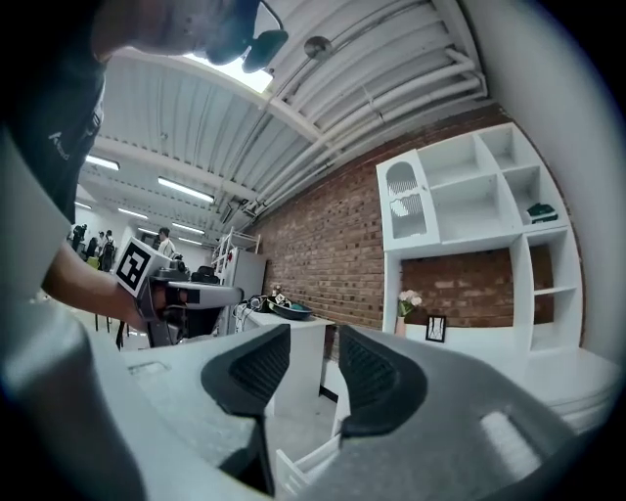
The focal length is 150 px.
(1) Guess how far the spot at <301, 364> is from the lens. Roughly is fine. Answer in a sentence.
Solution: Seen from the camera, the spot at <301, 364> lies at a depth of 101 cm.
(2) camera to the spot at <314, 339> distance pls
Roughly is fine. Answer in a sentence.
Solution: The camera is separated from the spot at <314, 339> by 113 cm.
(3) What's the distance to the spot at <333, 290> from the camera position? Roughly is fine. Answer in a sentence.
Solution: Looking through the camera, the spot at <333, 290> is about 146 cm away.
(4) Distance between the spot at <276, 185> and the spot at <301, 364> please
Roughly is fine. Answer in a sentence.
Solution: The direct distance between the spot at <276, 185> and the spot at <301, 364> works out to 249 cm.
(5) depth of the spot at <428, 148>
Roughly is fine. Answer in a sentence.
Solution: The camera's distance to the spot at <428, 148> comes out to 73 cm.
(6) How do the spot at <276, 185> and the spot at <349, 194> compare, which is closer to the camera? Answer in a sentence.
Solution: In the comparison between the spot at <276, 185> and the spot at <349, 194>, the closer to the camera is the spot at <349, 194>.
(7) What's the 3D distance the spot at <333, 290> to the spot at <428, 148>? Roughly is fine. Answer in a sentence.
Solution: The spot at <428, 148> lies at a distance from the spot at <333, 290> of about 145 cm.
